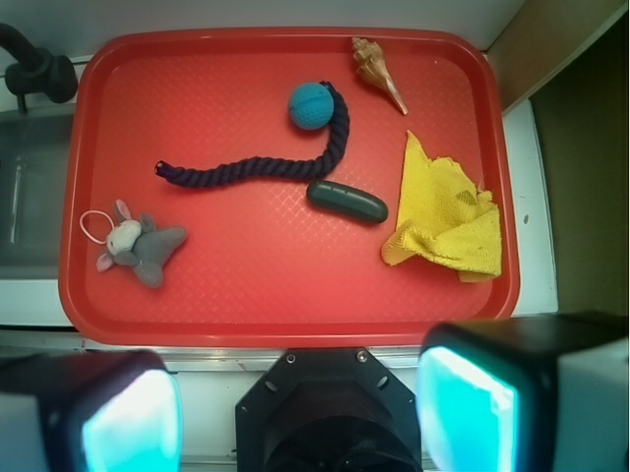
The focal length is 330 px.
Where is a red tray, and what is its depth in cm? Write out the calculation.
Pixel: (286, 296)
Edge pixels: (67, 188), (509, 188)
Size in the image = 509 − 67 = 442 px
Physical size ≈ 40.0 cm
Depth = focal length × physical size / size in the image = 330 × 40.0 / 442 = 29.9 cm
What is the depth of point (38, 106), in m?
0.305
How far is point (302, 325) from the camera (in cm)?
28.0
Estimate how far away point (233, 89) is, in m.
0.306
